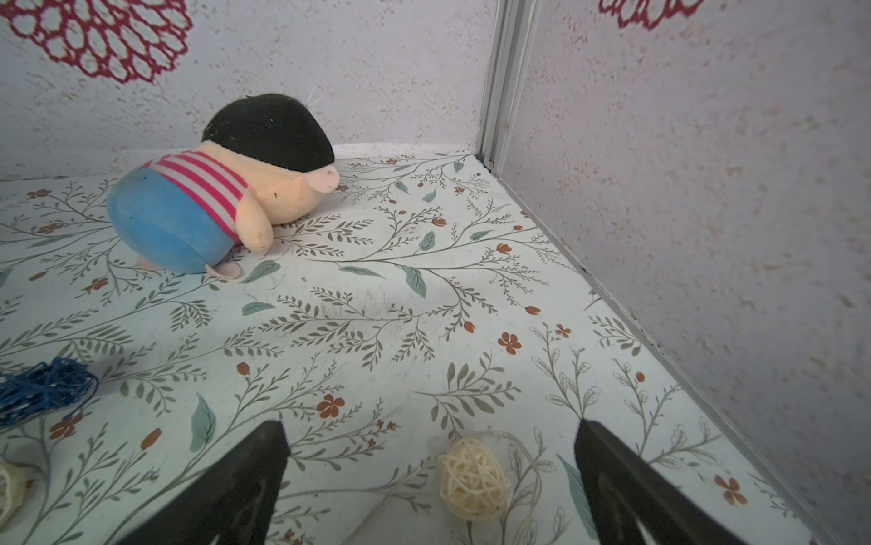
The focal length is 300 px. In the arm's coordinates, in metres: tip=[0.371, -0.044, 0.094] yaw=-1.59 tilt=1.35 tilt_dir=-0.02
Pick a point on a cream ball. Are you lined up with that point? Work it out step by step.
Cream ball: at (474, 478)
Spot straight below the gripper: (426, 520)
Offset right in the picture ≈ 0.021 m
Offset up in the picture ≈ 0.008 m
Picture right, in the arm's axes = (cos(yaw), sin(yaw)) = (cos(-1.59), sin(-1.59)) = (-0.019, -1.000)
Picture up, in the arm's axes = (-sin(yaw), cos(yaw)) = (1.000, -0.019)
Move = offset right × picture right + offset up × picture up = 0.021 × (-0.019, -1.000) + 0.008 × (1.000, -0.019) = (0.008, -0.021) m
Target = tip + move = (0.371, -0.044) + (0.008, -0.021) = (0.379, -0.065) m
Length of the move = √(0.008² + (-0.021)²) = 0.022 m
Lined up (within 0.02 m)? 0.022 ≥ 0.02, so no
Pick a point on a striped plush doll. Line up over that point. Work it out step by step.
Striped plush doll: at (221, 188)
Spot straight below the gripper: (426, 520)
Offset right in the picture ≈ -0.161 m
Offset up in the picture ≈ 0.169 m
Picture right, in the arm's axes = (cos(yaw), sin(yaw)) = (cos(-1.59), sin(-1.59)) = (-0.019, -1.000)
Picture up, in the arm's axes = (-sin(yaw), cos(yaw)) = (1.000, -0.019)
Move = offset right × picture right + offset up × picture up = -0.161 × (-0.019, -1.000) + 0.169 × (1.000, -0.019) = (0.172, 0.158) m
Target = tip + move = (0.371, -0.044) + (0.172, 0.158) = (0.543, 0.114) m
Length of the move = √(0.172² + 0.158²) = 0.234 m
Lined up to begin with (within 0.02 m)? 0.234 ≥ 0.02, so no
